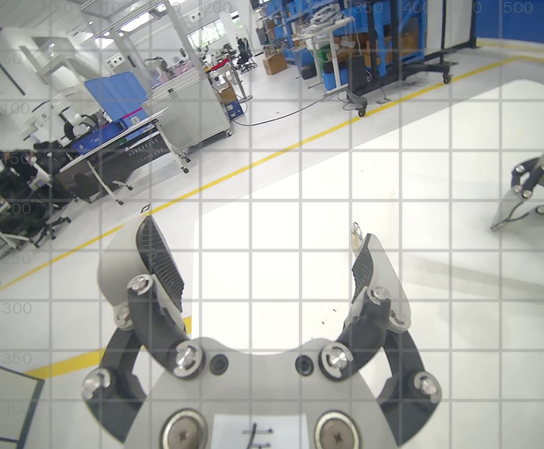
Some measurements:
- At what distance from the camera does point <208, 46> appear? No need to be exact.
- Approx. 5.1 m.
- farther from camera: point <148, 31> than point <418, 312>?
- Yes.
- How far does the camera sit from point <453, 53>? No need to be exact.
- Approx. 2.2 m.
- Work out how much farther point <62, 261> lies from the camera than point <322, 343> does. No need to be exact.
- Approx. 2.1 m.
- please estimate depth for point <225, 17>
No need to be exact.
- Approx. 5.0 m.
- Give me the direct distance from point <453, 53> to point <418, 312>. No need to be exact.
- Approx. 3.7 m.
